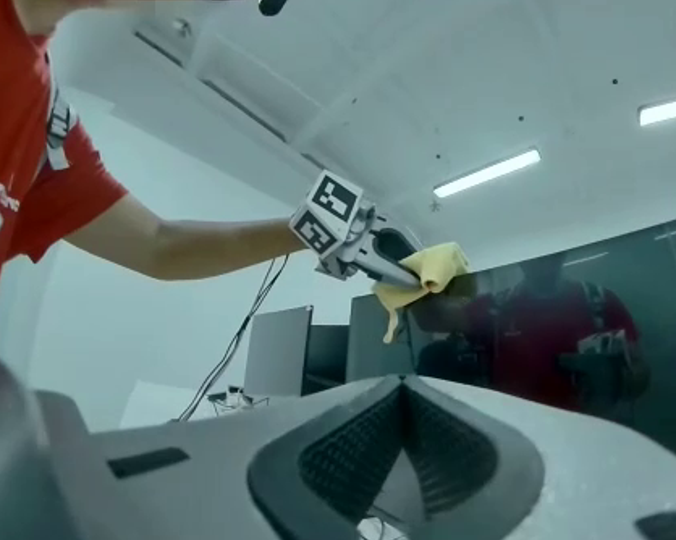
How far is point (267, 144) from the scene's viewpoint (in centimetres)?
288.9

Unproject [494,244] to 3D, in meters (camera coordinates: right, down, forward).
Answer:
(2.372, -0.375, 3.208)

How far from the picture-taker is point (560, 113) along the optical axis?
61.64 inches

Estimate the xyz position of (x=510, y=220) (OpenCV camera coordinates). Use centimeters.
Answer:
(261.9, -76.0, 308.0)

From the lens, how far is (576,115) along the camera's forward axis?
1.471 meters

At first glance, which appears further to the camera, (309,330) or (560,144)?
(560,144)

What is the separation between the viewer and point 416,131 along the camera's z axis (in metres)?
2.503

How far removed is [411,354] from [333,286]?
2.629 metres

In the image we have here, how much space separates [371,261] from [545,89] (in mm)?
2831

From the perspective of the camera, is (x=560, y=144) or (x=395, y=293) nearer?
(x=395, y=293)

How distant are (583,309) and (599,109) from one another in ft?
10.268

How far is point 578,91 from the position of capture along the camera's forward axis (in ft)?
4.166

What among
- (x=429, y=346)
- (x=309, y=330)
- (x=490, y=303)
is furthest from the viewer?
(x=309, y=330)

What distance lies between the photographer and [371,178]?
3454mm

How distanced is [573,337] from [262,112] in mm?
3619

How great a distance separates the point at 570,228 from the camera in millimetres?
2233

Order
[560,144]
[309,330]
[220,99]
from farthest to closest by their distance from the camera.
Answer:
[220,99]
[560,144]
[309,330]

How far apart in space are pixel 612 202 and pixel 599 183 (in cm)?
32.0

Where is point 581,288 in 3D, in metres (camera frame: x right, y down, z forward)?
(0.226, 0.022, 0.157)

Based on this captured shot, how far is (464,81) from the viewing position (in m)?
1.767

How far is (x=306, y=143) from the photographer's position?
2924mm

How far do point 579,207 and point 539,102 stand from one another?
1.631 metres

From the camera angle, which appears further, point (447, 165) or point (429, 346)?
point (447, 165)
